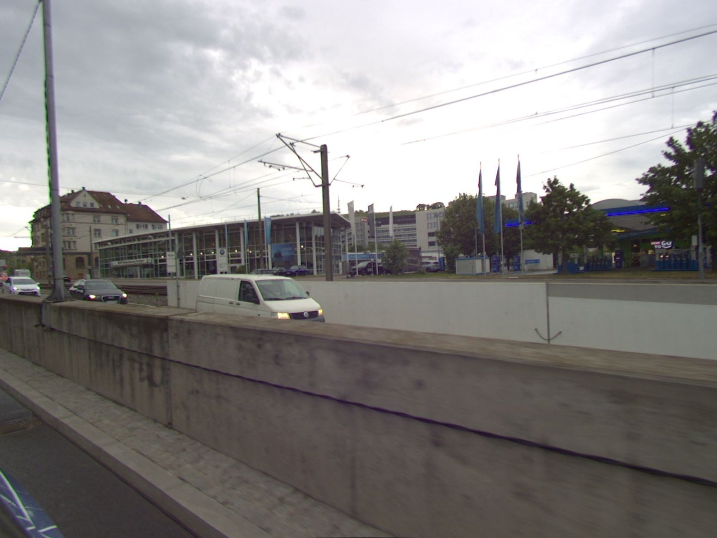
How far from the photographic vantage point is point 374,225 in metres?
50.5

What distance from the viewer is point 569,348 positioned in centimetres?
1055

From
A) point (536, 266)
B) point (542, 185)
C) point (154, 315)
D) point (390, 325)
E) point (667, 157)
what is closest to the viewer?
point (390, 325)

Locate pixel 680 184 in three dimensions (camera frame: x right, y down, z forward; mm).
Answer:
(22824, -5775, 31245)

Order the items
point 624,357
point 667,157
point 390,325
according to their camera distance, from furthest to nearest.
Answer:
point 667,157 → point 390,325 → point 624,357

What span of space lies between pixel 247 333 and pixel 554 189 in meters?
31.1

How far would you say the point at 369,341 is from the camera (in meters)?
13.5

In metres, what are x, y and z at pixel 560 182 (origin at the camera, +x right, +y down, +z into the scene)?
(16.23, -6.72, 35.58)

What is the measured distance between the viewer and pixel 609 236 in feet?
113

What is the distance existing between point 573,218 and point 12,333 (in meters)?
34.5

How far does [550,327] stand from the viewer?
35.6ft

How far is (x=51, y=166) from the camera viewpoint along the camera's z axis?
645 cm

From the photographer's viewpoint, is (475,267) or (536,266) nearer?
(475,267)

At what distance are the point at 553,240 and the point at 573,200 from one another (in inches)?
134

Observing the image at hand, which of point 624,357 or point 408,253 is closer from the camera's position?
point 624,357

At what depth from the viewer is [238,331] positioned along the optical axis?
12970 mm

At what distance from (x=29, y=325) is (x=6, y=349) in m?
1.98

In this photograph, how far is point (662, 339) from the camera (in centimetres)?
928

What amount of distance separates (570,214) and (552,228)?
2.35 metres

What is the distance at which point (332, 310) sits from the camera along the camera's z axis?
15.9m

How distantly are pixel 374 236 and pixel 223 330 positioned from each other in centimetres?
3777

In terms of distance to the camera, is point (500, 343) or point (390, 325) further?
point (390, 325)

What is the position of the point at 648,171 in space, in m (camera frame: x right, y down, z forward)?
(21.10, -6.90, 32.20)
